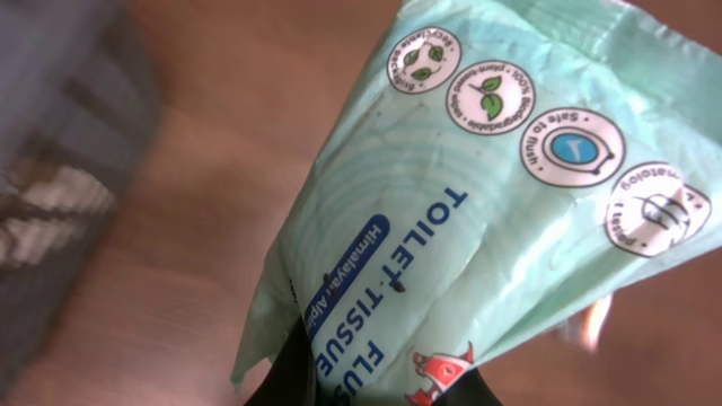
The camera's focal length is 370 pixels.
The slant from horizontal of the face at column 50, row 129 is 4°.
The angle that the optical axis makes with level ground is 74°.
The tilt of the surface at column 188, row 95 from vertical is 90°.
